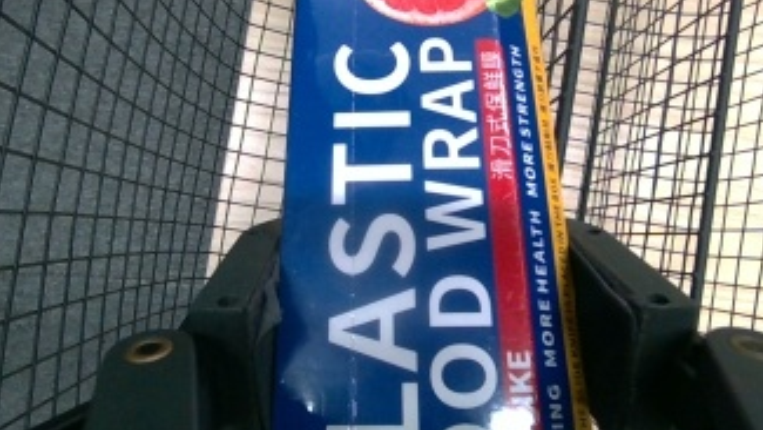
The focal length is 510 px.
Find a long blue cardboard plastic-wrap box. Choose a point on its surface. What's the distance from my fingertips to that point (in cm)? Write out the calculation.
Where the fingertips would meet: at (414, 257), depth ≈ 11.4 cm
Long blue cardboard plastic-wrap box: at (430, 414), depth ≈ 7.8 cm
Forward = object depth - fingertip depth = 7.8 - 11.4 = -3.6 cm
Right of the fingertips ≈ 0.0 cm
Down from the fingertips ≈ 2.2 cm
Total distance = sqrt(forward^2 + right^2 + down^2) = sqrt((-3.6)^2 + 0.0^2 + 2.2^2) = 4.2 cm
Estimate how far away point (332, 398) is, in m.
0.079
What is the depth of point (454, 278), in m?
0.084
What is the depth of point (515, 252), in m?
0.085
